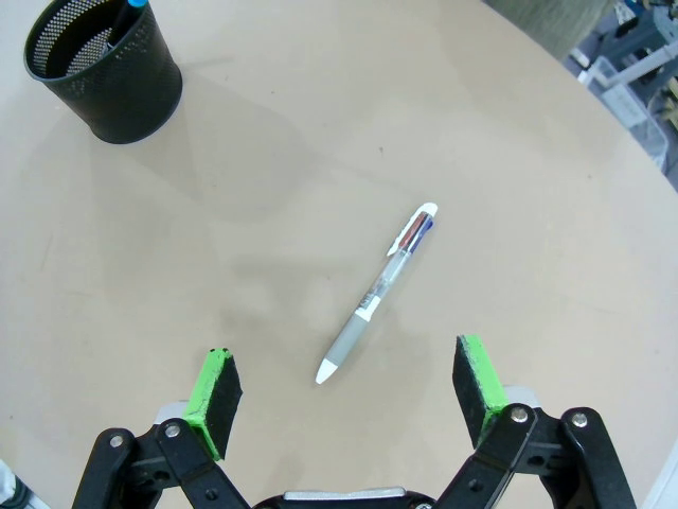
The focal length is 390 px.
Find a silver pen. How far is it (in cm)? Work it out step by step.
Location: (420, 223)
Edges: (317, 383), (432, 203)
Span in pixels = √((432 - 317)² + (383 - 203)²) = 214 px
Physical span ≈ 14.2 cm
Distance = focal length · physical span / span in pixels = 390 · 14.2 / 214 = 25.9 cm
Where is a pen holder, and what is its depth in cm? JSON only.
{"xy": [123, 90], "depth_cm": 17.8}
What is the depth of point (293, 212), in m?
0.249
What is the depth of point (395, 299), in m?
0.253
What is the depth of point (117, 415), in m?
0.220
